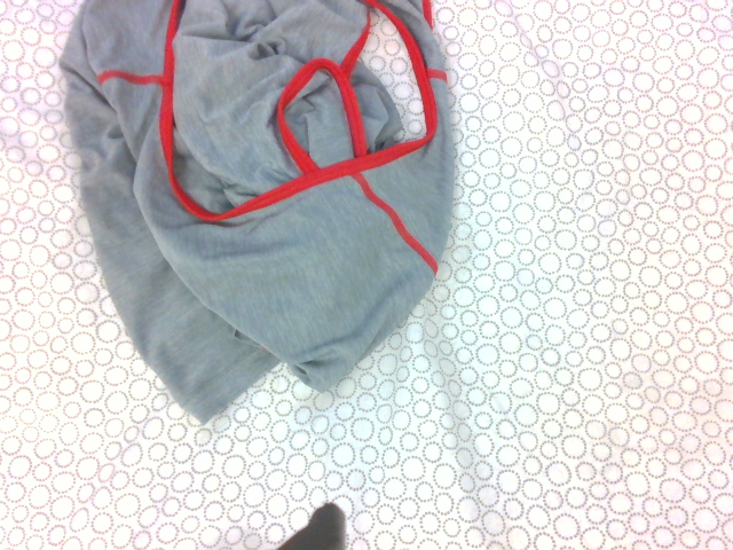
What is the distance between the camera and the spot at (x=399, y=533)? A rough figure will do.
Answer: Around 0.41 m
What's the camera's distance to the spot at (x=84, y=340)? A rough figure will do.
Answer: Around 0.43 m
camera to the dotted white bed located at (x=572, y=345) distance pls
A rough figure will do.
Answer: Around 0.42 m
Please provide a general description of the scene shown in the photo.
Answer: A crumpled grey garment with red trim lies on a white fabric surface printed with rings of small dots. The tip of a dark object, likely part of the gripper, is visible at the bottom edge. The rest of the patterned surface appears clear.
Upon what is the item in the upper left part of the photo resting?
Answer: The crumpled garment is resting on a white fabric surface with a circular pattern.
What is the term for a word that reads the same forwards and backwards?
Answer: Such a word is called a palindrome.
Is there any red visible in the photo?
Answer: Yes, there is.
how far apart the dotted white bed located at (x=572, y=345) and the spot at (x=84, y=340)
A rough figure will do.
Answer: Around 0.30 m
